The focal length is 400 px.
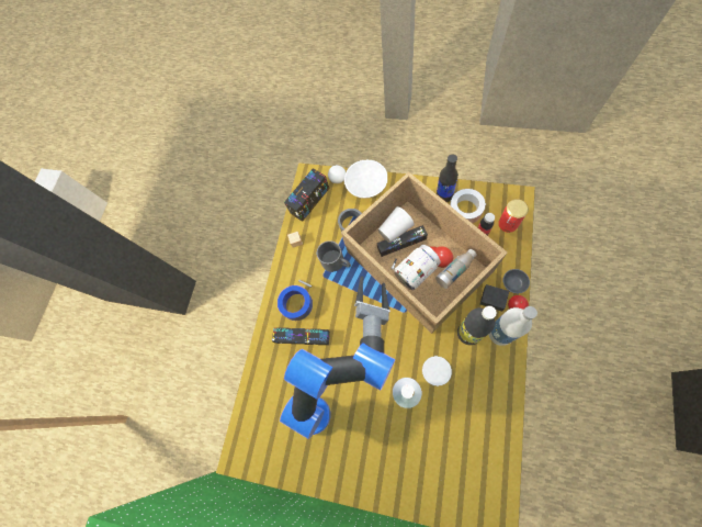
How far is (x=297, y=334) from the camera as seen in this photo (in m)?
1.277

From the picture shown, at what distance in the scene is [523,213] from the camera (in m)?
1.240

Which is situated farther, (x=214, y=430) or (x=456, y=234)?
(x=214, y=430)

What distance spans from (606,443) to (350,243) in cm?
169.6

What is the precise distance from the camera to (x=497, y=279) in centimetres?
130.3

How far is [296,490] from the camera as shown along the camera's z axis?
1.161m

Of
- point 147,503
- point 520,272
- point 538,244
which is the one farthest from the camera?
point 538,244

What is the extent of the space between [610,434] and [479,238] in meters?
1.457

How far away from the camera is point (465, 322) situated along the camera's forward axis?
110.0 centimetres

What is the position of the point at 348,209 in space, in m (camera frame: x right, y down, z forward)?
(-0.010, -0.192, 1.398)

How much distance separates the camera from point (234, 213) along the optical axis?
2593 millimetres

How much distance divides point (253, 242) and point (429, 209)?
146.7 centimetres

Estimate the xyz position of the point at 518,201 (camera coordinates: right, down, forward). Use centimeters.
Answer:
(53.2, -19.7, 125.6)

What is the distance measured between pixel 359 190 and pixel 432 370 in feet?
2.255

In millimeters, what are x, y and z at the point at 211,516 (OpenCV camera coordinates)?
(-298, 539, 843)

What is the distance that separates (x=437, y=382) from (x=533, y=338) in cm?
115.5

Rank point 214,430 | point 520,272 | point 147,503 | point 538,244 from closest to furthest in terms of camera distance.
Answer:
point 147,503
point 520,272
point 214,430
point 538,244

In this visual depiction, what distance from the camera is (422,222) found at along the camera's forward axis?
1.398 metres

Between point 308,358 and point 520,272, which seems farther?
point 520,272

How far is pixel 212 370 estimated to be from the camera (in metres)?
2.260

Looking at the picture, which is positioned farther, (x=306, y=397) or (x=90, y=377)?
(x=90, y=377)

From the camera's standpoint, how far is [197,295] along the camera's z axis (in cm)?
242.5

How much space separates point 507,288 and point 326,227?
0.649 m
